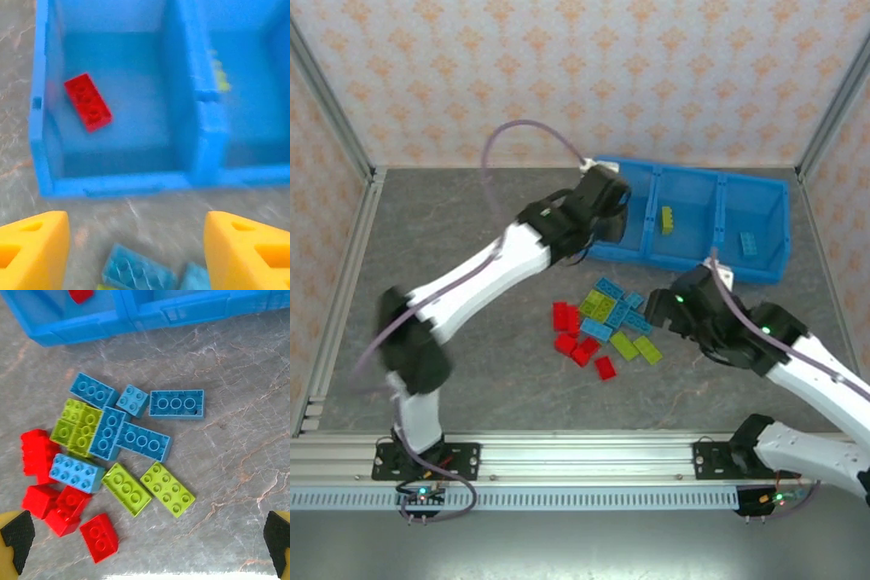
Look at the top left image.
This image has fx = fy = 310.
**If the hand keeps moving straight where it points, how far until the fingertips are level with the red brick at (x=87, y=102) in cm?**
roughly 25.2cm

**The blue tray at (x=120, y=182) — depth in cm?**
roughly 28.6cm

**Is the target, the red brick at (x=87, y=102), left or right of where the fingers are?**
left

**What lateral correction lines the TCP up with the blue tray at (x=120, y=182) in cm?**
left 1.4cm

